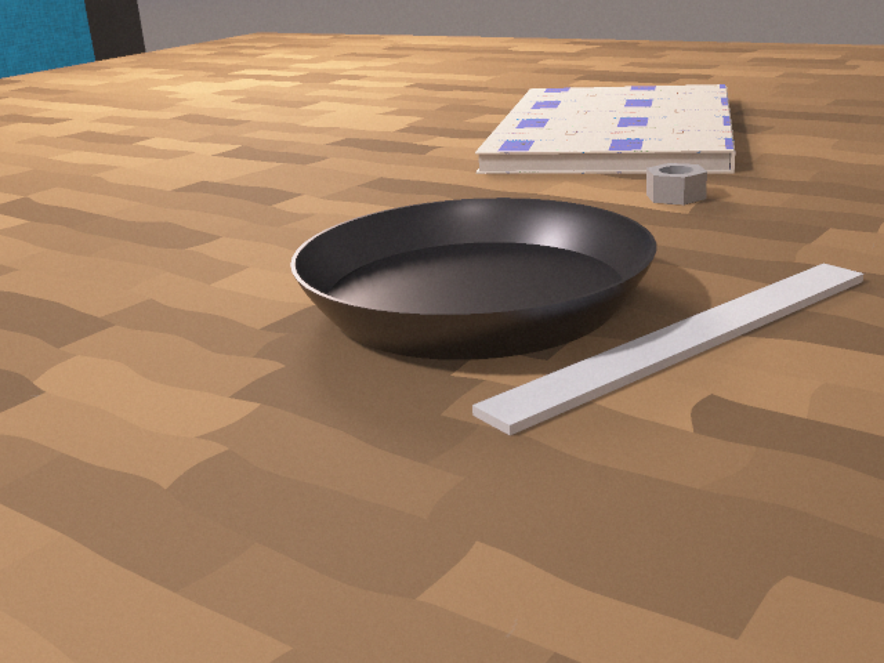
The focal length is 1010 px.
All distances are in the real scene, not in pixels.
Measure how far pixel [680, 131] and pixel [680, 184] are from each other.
approximately 10.8 centimeters
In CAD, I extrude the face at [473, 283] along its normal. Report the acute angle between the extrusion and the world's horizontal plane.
approximately 90°
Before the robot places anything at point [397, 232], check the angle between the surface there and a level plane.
approximately 58°
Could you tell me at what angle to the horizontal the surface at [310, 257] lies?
approximately 63°
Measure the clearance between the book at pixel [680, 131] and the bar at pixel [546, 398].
approximately 15.4 centimeters
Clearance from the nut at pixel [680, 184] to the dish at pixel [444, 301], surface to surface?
approximately 8.2 centimeters
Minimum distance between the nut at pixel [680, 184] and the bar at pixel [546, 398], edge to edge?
approximately 10.4 centimeters
